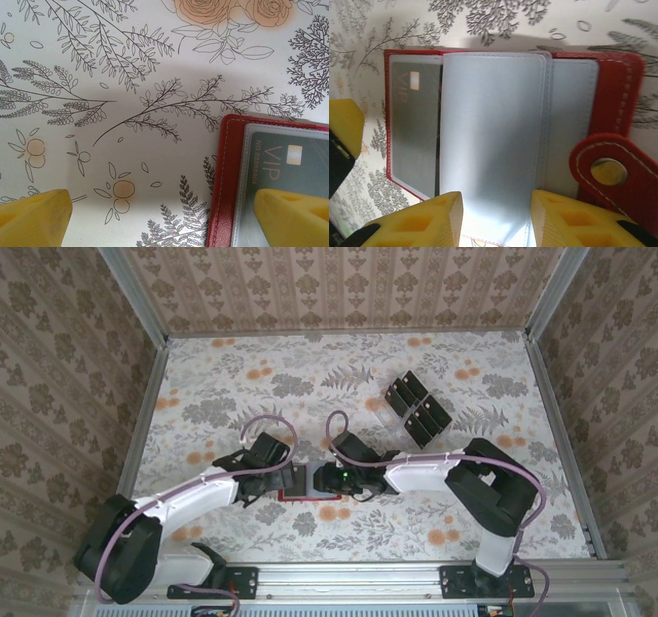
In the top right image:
> Looking through the gripper camera, what's the vertical distance between the gripper's aim line and the card holder at 617,87?
A) up 5 cm
B) down 5 cm
A
> The card holder at 617,87 is on the left or the right of the end effector?
A) left
B) right
B
> how far to the brass-coloured snap at 608,172 from the fingertips
A) 9 cm
B) 5 cm
C) 18 cm
B
> How far apart are the jaw tips and the single sleeve leaf at 493,138? Roughly is fine.
3 cm
